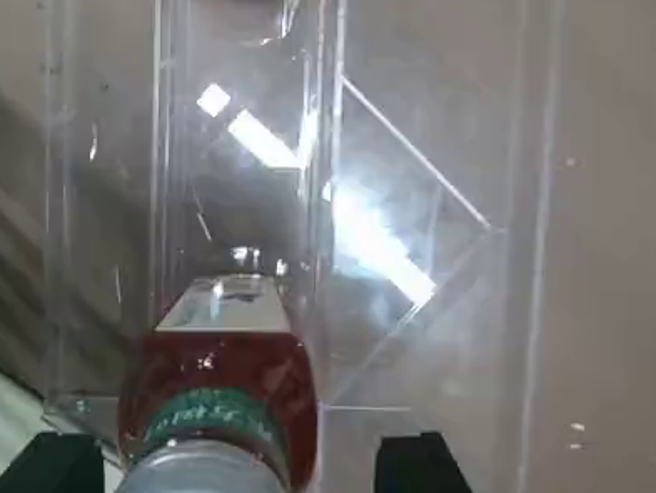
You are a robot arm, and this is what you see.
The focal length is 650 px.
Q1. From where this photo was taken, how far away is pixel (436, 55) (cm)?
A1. I'd say 39.4 centimetres.

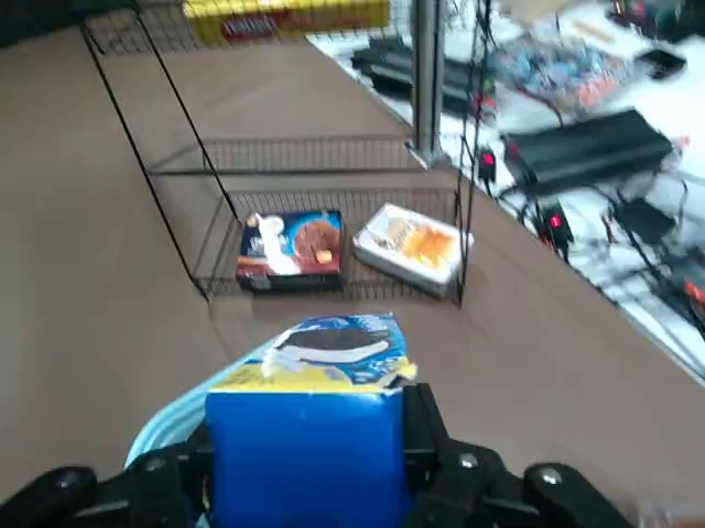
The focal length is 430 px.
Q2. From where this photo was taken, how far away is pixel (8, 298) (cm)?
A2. I'd say 72.5 centimetres.

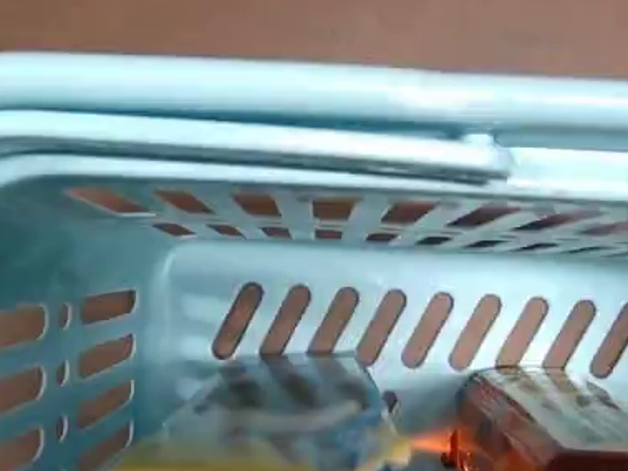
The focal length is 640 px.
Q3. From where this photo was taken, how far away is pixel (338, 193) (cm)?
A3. I'd say 14.1 centimetres.

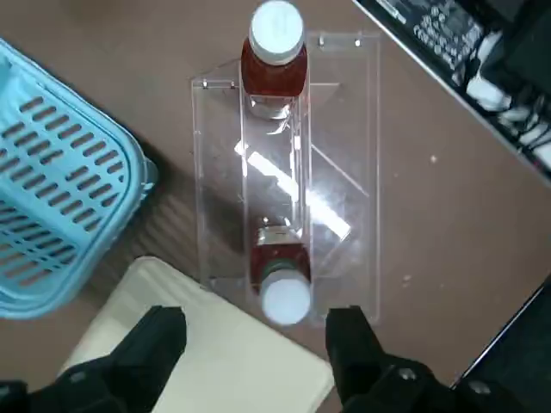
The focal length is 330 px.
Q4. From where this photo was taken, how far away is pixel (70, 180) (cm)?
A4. I'd say 50.2 centimetres.

